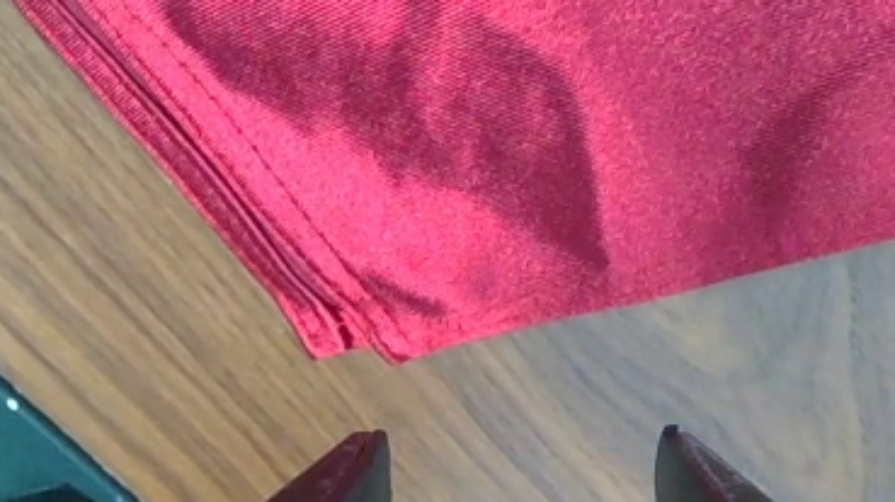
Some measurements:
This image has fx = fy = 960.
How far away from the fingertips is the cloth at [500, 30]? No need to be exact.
6 centimeters away.
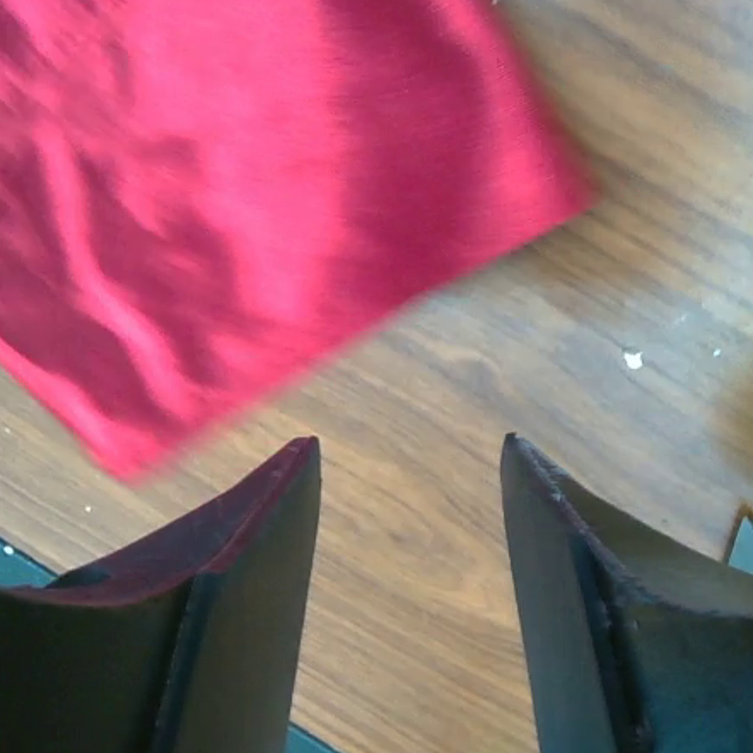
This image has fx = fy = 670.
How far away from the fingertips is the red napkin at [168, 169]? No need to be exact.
12 centimeters away.
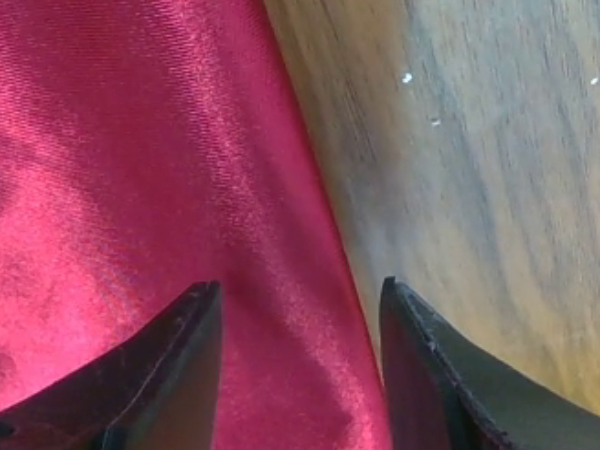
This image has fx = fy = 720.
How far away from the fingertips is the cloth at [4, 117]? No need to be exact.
7 centimeters away.
